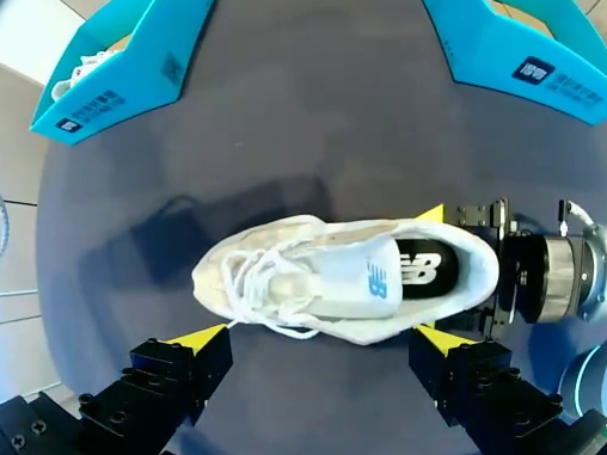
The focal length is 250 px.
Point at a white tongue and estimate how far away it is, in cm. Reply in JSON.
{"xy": [354, 282], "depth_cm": 18.5}
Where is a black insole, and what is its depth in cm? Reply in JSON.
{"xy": [428, 260], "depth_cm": 22.7}
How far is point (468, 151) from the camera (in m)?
0.27
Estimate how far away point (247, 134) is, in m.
0.29
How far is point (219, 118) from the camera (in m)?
0.30
